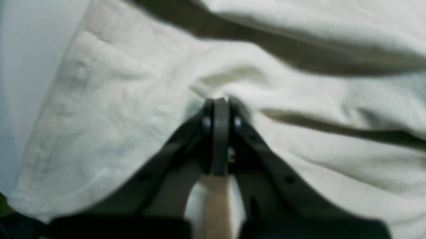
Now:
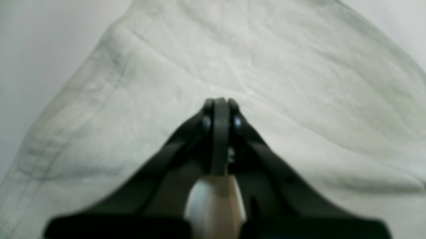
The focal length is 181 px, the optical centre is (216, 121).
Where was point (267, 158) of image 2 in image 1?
on the gripper
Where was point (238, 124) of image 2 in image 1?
on the gripper
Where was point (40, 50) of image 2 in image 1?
out of view
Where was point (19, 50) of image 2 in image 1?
out of view
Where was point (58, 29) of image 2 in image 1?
out of view
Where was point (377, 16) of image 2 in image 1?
out of view
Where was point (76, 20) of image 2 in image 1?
out of view
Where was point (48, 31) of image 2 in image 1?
out of view
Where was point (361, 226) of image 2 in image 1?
on the gripper
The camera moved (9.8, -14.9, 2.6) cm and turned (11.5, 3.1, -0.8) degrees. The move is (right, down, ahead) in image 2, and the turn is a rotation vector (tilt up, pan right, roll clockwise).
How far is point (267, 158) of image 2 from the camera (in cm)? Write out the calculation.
Match in image 1: it moves with the camera, so can't triangulate
Estimated depth ≈ 7.3 cm
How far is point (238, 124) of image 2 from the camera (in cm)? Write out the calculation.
Match in image 1: it moves with the camera, so can't triangulate
Estimated depth ≈ 9.5 cm
